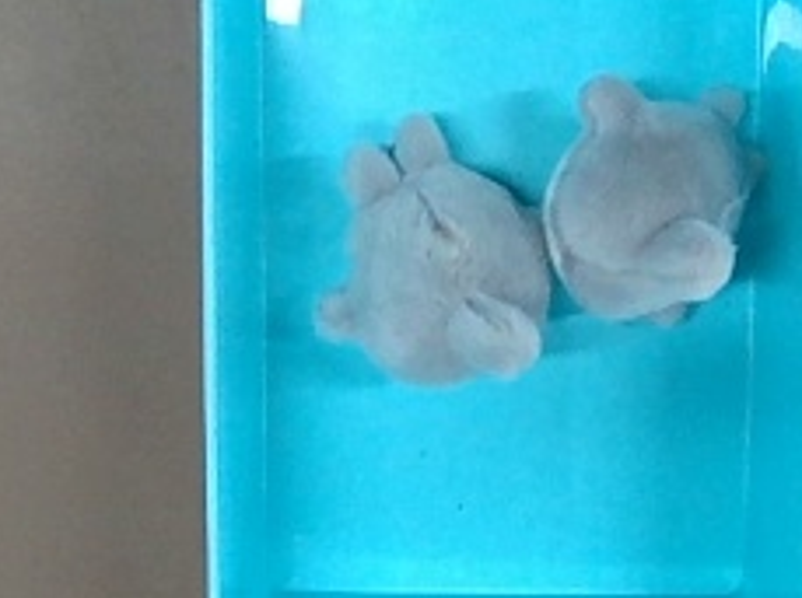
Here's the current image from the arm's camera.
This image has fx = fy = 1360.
Find the distance between the blue container and the camera.
Answer: Approximately 627 mm.
How wide is the plush toys where the fingers would close on it?
Answer: 86 mm, roughly.
Find the depth of the plush toys.
Answer: 543 mm.
Straight-line distance, the plush toys at x=429, y=264 to the blue container at x=509, y=529?
Answer: Straight line: 156 mm.
